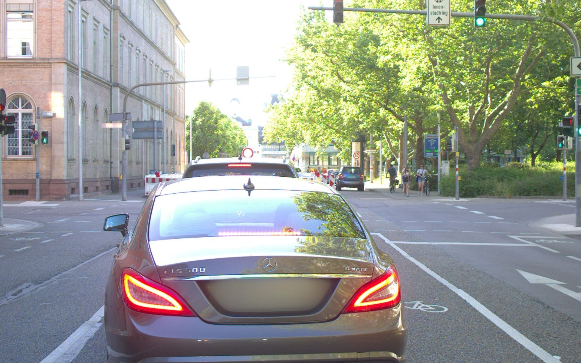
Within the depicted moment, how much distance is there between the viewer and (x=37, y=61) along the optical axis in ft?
145

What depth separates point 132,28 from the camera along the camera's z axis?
58.6m

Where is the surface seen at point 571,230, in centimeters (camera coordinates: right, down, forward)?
(698, 130, 2556)

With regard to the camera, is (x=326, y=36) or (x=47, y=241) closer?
(x=47, y=241)

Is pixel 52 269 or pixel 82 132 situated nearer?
pixel 52 269

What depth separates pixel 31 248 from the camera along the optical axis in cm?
1976

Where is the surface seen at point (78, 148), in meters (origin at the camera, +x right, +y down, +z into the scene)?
(-9.30, -1.27, 45.92)

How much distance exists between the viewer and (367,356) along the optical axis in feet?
18.6

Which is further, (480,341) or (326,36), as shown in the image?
(326,36)

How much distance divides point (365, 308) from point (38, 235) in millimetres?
18843

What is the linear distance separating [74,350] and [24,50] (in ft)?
125

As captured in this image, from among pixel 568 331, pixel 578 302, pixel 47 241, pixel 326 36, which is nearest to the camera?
pixel 568 331

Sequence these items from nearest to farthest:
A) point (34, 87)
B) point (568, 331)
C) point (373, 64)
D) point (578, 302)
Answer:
point (568, 331)
point (578, 302)
point (34, 87)
point (373, 64)

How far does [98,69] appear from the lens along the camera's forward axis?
49944mm

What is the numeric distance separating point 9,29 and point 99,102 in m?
7.05

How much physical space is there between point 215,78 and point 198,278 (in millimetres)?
42613

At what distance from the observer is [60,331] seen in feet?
31.8

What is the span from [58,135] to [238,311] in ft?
130

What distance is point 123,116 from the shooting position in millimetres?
48567

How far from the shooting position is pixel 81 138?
46.9m

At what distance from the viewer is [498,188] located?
165ft

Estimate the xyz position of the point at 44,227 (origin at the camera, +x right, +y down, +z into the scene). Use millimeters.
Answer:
(-6253, 1263, 26609)

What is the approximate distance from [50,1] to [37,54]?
92.4 inches
